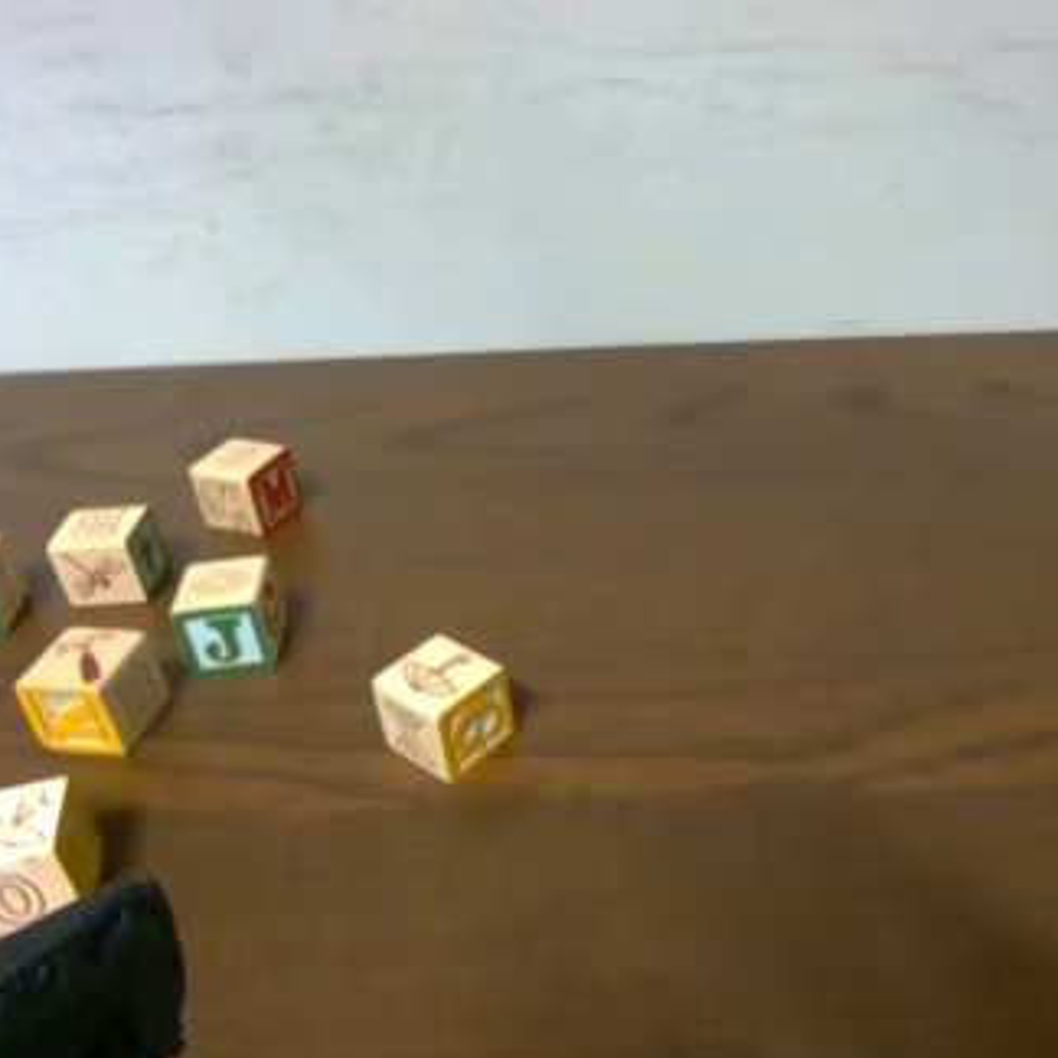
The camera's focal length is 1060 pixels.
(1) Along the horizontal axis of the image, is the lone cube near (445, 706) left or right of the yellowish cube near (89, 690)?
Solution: right
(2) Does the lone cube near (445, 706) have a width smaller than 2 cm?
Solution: no
